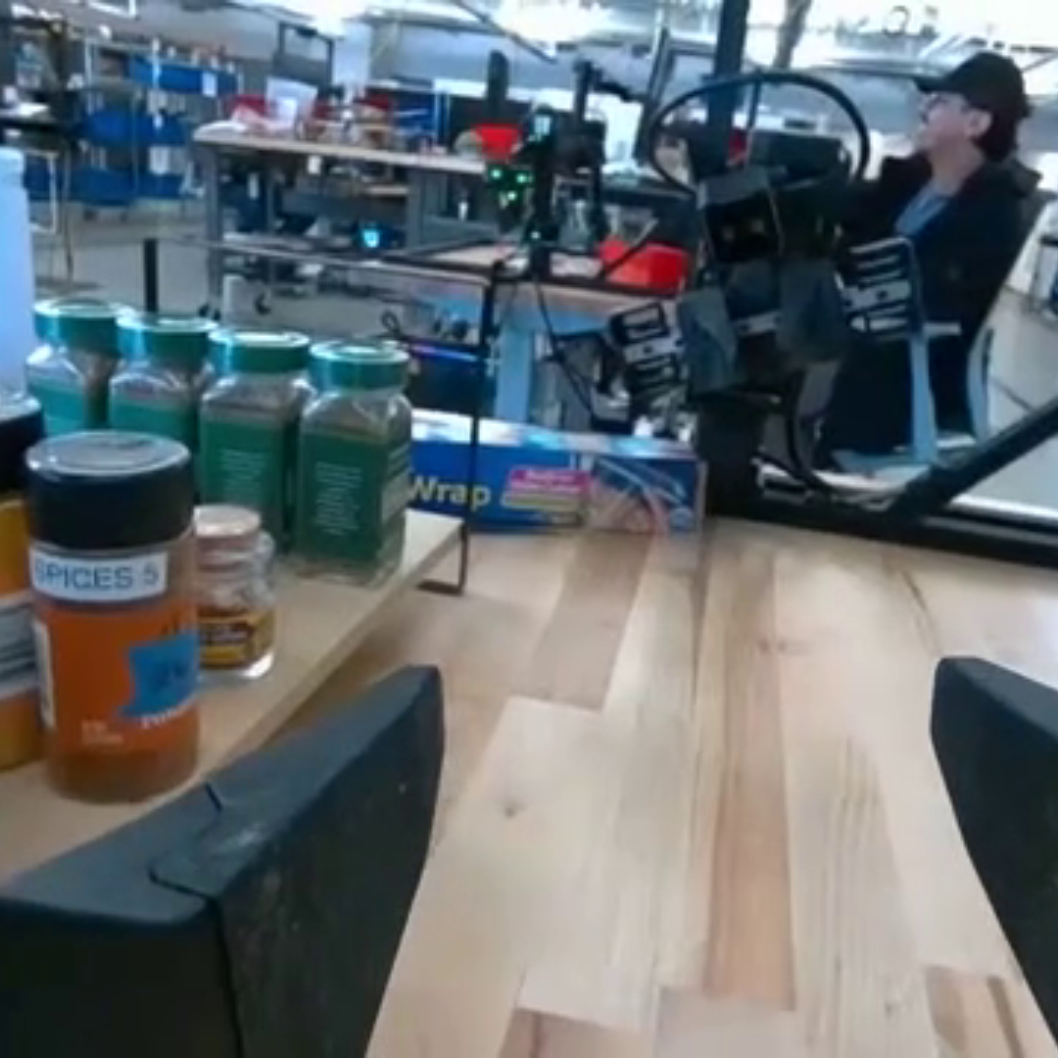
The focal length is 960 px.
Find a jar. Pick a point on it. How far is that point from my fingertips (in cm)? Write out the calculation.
Where the fingertips would meet: at (694, 705), depth ≈ 11.0 cm
Jar: at (107, 480), depth ≈ 25.5 cm
Forward = object depth − fingertip depth = 25.5 − 11.0 = 14.5 cm
Right of the fingertips ≈ -14.4 cm
Down from the fingertips ≈ -3.5 cm
Total distance = √(forward² + right² + down²) = √(14.5² + (-14.4)² + (-3.5)²) = 20.7 cm
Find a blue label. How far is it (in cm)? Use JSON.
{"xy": [166, 662], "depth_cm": 28.2}
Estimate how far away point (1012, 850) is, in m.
0.090
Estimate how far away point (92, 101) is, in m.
4.033
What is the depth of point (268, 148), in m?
3.820
